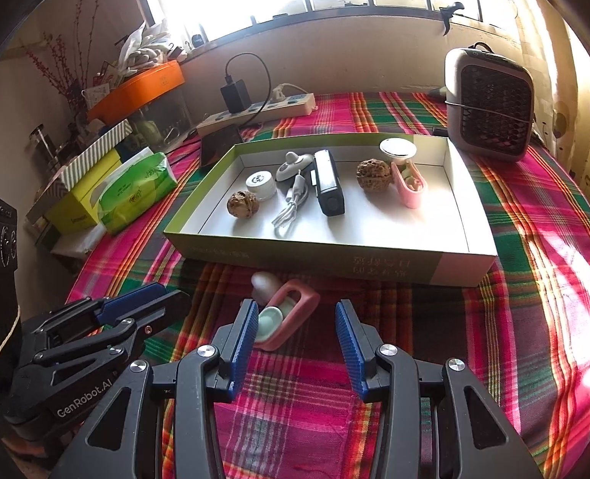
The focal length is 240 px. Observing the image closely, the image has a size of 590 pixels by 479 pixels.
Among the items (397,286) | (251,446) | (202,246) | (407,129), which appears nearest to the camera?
(251,446)

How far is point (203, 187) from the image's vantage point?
0.221m

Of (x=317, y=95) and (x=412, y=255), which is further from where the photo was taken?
(x=317, y=95)

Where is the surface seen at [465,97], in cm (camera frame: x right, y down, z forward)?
(18.3, -15.5, 16.8)

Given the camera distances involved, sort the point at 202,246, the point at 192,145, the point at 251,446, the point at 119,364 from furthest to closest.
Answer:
the point at 192,145, the point at 202,246, the point at 251,446, the point at 119,364

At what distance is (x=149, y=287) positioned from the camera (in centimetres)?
14.7

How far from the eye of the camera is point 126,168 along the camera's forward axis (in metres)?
0.259

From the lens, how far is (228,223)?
217mm

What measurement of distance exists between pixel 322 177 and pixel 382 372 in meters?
0.153

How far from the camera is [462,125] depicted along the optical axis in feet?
0.631

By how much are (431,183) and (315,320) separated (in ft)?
0.540

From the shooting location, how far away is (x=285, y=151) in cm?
25.2

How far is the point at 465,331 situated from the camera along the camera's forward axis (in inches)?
4.17

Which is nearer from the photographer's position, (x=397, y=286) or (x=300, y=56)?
(x=397, y=286)

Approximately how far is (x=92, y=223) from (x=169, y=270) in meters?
0.323

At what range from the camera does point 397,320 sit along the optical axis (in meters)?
0.125

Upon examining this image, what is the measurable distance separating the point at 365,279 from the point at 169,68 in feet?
2.051

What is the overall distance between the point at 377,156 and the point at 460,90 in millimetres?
131

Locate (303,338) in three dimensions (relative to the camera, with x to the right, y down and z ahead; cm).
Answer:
(0.5, 5.9, 13.3)

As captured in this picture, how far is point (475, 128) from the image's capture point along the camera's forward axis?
184 mm

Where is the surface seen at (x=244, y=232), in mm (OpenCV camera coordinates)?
(-45, -6, 204)

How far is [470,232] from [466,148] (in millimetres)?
151

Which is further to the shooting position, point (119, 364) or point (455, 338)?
point (455, 338)
